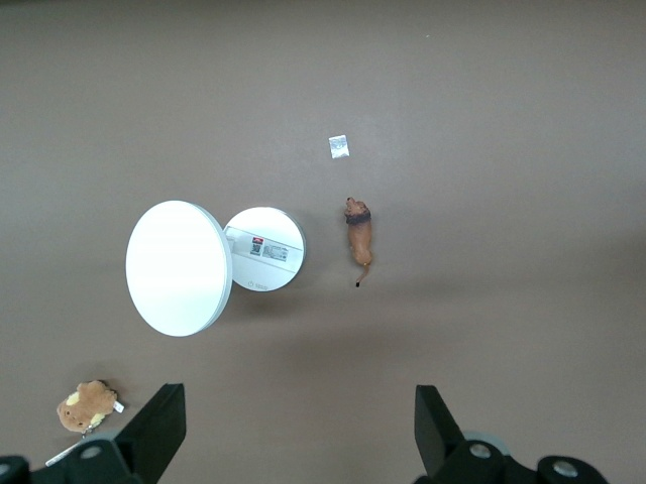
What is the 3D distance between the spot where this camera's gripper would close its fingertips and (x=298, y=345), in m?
0.43

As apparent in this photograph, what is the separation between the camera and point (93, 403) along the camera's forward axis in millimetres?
568

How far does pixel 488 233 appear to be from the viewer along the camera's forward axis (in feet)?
1.84

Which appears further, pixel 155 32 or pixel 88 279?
pixel 88 279

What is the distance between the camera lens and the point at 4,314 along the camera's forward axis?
0.59m

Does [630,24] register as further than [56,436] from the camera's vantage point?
No

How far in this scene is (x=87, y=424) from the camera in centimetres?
56.7

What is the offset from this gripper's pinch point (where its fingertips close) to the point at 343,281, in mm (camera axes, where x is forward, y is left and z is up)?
(409, -36, 10)

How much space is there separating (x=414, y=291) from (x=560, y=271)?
8.38 inches

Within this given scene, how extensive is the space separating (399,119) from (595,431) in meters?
0.55

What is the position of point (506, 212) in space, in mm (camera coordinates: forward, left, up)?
(556, -257, 49)

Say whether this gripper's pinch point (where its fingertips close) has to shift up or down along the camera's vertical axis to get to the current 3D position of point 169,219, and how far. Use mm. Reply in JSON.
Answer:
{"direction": "up", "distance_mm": 85}

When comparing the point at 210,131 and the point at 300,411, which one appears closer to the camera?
the point at 210,131

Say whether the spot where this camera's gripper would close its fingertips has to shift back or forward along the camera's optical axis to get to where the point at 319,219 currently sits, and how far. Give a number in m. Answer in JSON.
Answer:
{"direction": "forward", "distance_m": 0.401}

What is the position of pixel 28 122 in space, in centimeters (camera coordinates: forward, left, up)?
(56.4, 43.3, 18.1)

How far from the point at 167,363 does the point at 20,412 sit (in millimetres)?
249

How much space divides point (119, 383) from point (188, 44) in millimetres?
514

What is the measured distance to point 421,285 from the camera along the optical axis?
57.0 cm

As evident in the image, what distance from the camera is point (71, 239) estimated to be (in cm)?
57.9

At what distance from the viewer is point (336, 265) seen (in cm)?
57.1

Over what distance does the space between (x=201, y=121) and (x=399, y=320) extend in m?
0.41

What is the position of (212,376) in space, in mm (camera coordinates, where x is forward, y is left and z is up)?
(592, 173, -198)

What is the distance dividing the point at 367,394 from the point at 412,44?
50.8 cm

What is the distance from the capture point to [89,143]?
564 mm

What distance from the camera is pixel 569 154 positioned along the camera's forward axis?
54.6 centimetres
